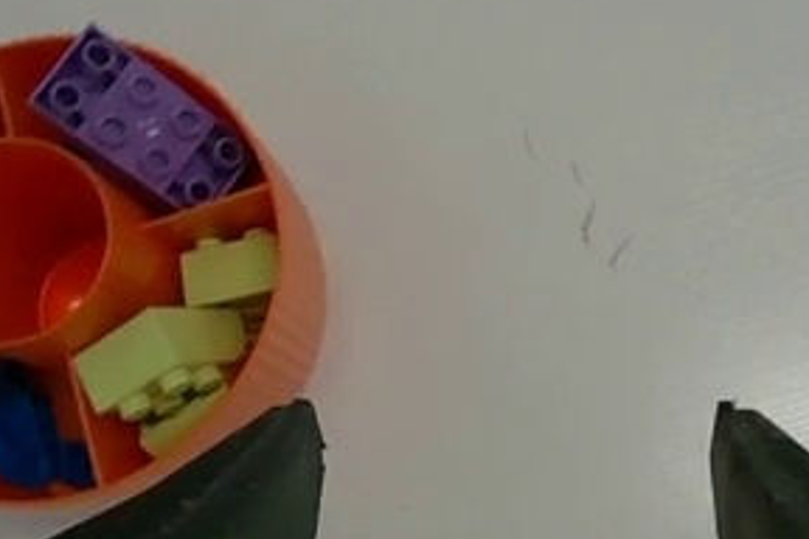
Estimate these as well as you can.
Camera-to-orange bowl at (23, 254) range (mm)? Answer: 369 mm or so.
Tell me the distance from the viewpoint to the purple brick at (116, 105). Measure in mm. Answer: Roughly 340 mm.
need width of the purple brick at (116, 105)
Measure in mm. Answer: Around 33 mm, I'd say.
How big is the purple brick at (116, 105) along its longest side (mm)? Answer: Roughly 62 mm at its longest.
